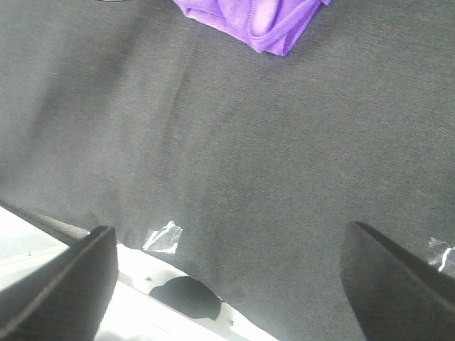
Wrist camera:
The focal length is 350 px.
Query: Is the target, the towel located at <249, 18>, left or right of where the fingers are?
Result: For the towel located at <249, 18>, it's right.
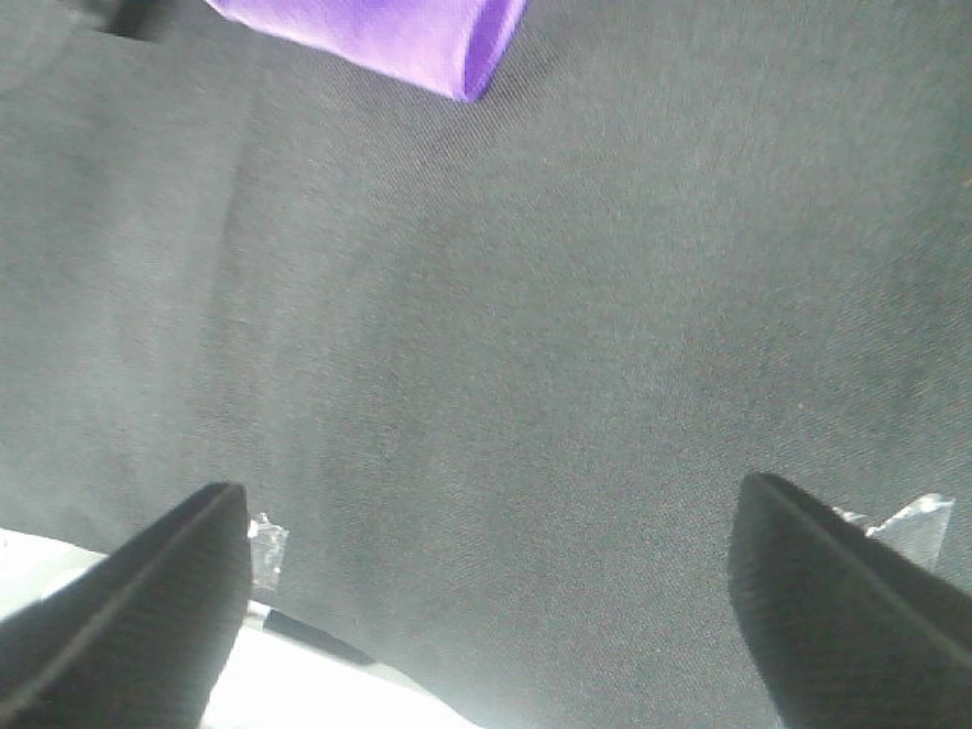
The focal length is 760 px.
Query: Is the target, the towel located at <397, 34>, left or right of where the fingers are?
Result: For the towel located at <397, 34>, it's left.
